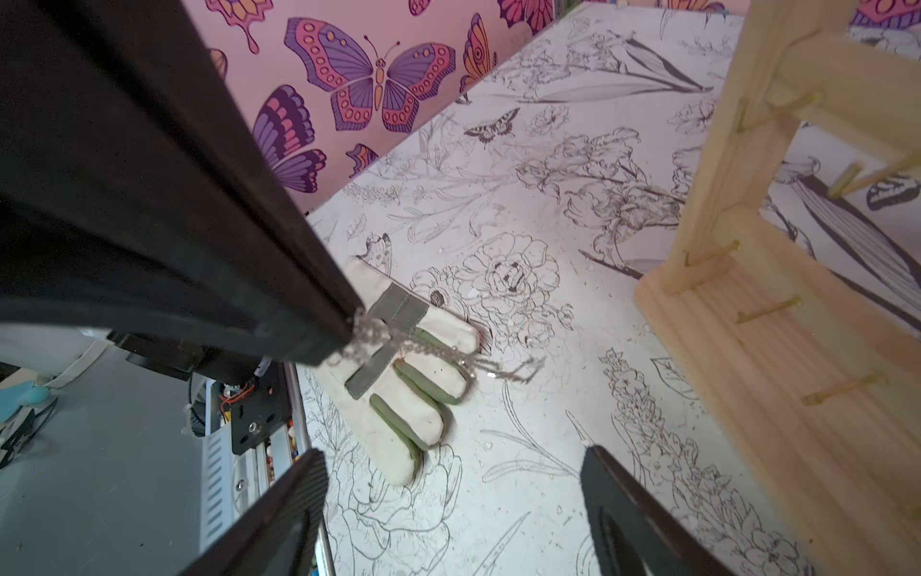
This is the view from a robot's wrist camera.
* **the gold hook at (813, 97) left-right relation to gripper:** right
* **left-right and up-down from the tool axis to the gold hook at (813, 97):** right: 138 mm, then up: 92 mm
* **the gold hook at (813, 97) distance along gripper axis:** 79 mm
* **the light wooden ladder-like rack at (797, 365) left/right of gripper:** right
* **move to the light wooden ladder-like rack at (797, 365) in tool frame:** right: 224 mm, then down: 51 mm, then forward: 105 mm
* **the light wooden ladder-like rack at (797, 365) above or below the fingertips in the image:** above
